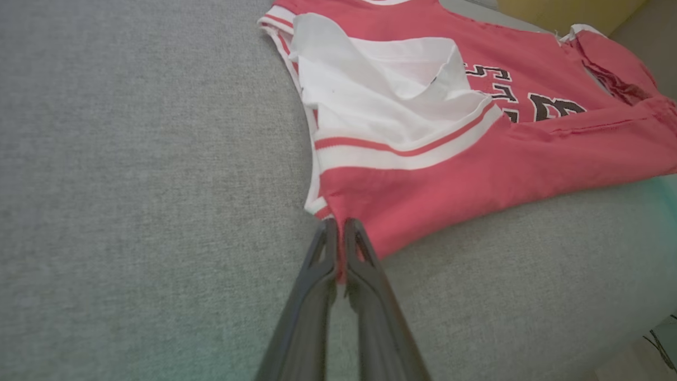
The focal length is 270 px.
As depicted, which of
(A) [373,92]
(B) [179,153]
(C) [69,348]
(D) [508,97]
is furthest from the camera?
(D) [508,97]

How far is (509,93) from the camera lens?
231mm

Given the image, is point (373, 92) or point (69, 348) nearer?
point (69, 348)

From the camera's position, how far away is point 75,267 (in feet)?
0.310

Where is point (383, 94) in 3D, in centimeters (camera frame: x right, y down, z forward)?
(2.6, -5.6, 16.1)

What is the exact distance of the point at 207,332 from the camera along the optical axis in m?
0.099

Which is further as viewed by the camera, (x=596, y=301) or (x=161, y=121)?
(x=596, y=301)

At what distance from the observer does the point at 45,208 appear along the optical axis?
0.327ft

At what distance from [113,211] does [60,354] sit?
5.2cm

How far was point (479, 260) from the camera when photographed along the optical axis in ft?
0.503

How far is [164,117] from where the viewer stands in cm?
13.3

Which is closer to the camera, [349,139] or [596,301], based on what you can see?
[349,139]

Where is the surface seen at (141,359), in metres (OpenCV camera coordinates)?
(-0.068, 0.058, 0.089)

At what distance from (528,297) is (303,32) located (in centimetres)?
20.7

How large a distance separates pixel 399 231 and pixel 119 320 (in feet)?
0.377

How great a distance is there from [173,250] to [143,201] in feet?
0.083

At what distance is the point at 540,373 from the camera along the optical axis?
0.459ft

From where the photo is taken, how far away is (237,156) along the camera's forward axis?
0.443 ft

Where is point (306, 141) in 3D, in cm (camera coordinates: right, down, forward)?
(-1.7, -2.7, 15.1)

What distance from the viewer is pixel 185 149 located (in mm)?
129

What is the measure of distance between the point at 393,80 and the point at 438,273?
11.7cm

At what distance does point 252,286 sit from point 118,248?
0.173 ft

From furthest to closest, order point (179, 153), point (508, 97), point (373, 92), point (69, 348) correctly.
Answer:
1. point (508, 97)
2. point (373, 92)
3. point (179, 153)
4. point (69, 348)
